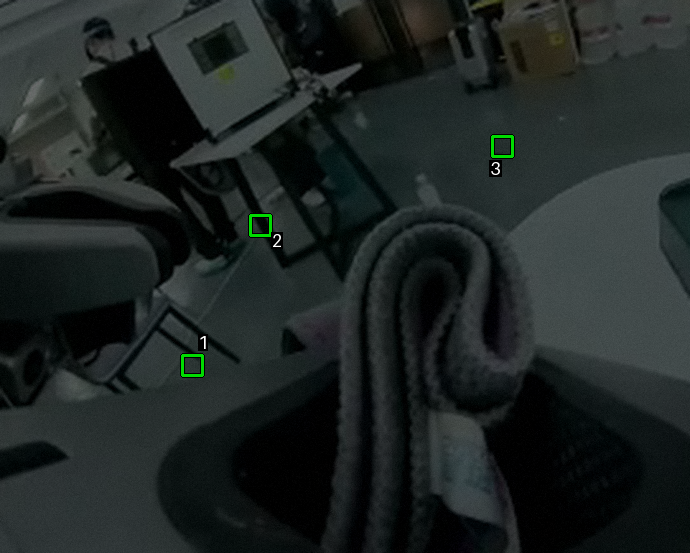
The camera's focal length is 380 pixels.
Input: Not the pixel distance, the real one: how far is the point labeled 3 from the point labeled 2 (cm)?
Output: 133
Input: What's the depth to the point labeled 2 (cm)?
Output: 187
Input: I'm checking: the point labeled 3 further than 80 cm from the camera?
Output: Yes
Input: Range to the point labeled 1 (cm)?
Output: 183
